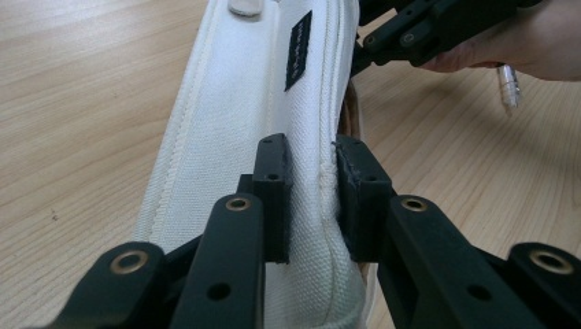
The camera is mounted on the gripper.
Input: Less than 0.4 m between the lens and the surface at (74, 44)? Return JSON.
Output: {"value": true}
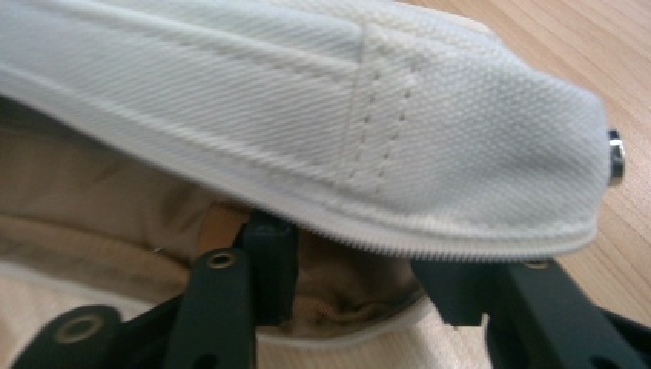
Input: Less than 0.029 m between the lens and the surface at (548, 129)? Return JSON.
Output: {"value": false}
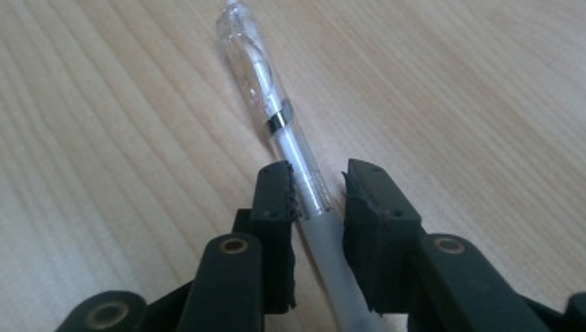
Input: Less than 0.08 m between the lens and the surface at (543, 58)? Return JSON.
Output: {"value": false}
